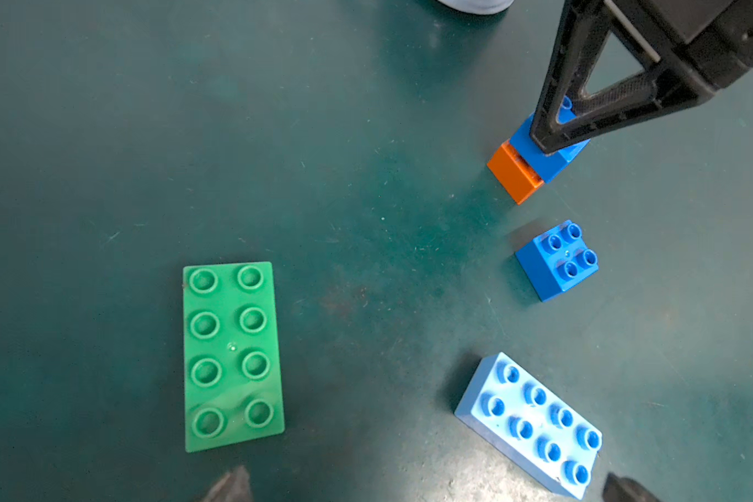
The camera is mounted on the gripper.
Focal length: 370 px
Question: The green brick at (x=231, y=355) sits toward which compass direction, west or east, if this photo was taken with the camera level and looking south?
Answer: east

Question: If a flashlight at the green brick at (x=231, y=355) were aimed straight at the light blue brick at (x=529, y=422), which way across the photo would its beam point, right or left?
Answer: right

